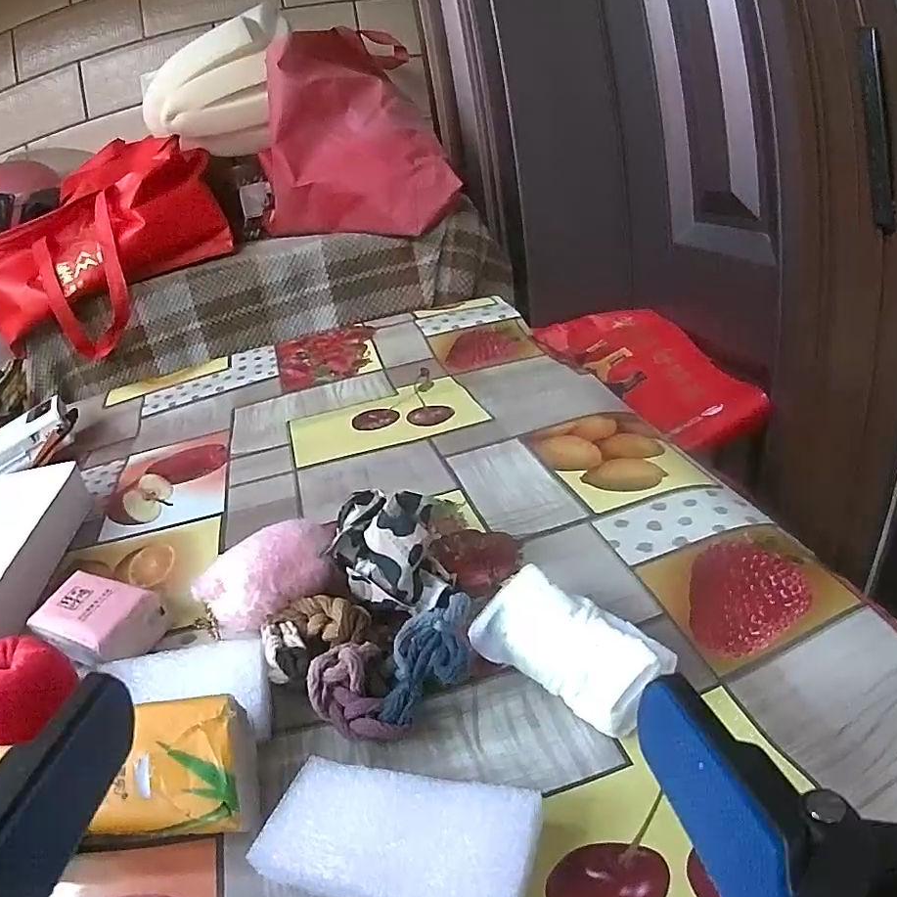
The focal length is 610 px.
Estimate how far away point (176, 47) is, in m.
0.852
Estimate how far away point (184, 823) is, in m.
0.182
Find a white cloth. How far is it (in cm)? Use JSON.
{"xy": [558, 638], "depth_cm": 22.6}
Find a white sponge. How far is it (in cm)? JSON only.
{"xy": [427, 850], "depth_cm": 16.8}
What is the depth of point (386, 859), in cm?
16.8
